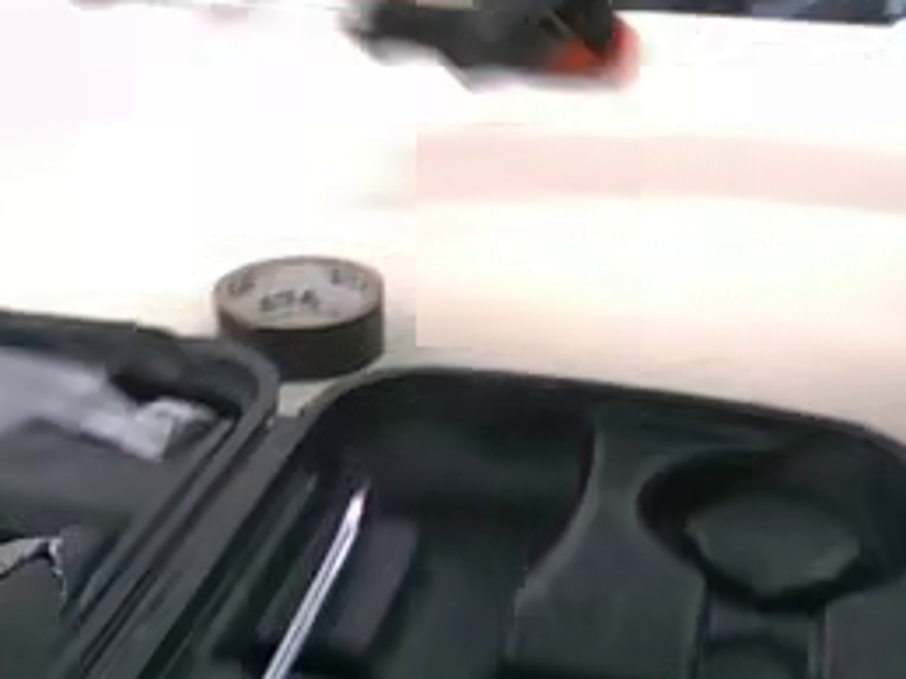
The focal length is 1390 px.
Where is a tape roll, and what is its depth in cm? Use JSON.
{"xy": [313, 313], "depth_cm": 39.6}
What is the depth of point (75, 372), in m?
0.342
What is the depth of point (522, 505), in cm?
30.6
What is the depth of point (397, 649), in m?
0.258
